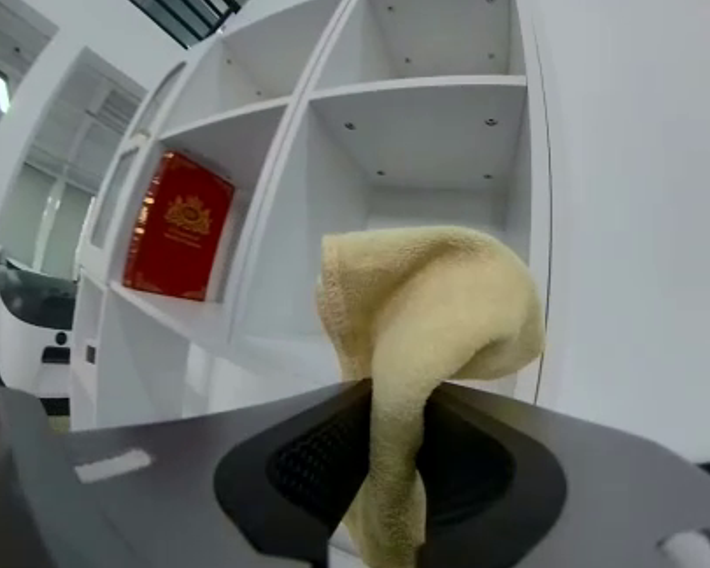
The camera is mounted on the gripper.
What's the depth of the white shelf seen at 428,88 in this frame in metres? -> 0.227m.
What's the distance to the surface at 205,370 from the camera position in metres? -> 0.681m.
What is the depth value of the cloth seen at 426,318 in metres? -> 0.096m.
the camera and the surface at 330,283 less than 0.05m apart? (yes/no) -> No.
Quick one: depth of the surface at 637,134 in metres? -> 0.266m.
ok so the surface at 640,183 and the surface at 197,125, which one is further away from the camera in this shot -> The surface at 197,125.
